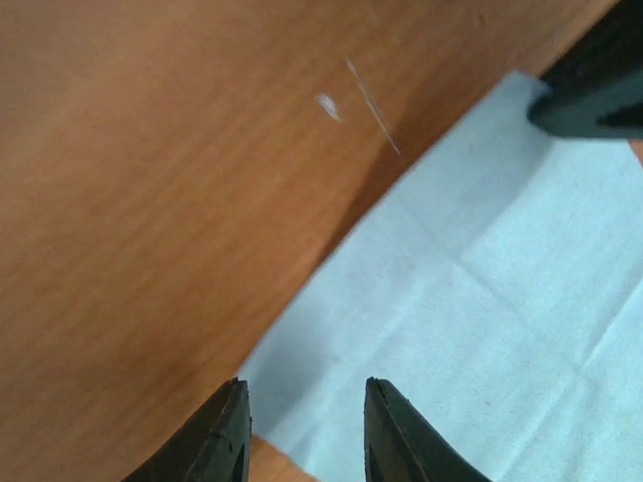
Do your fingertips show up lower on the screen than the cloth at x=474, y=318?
Yes.
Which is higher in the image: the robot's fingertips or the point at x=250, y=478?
The robot's fingertips.
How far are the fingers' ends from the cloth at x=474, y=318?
5.9 centimetres.
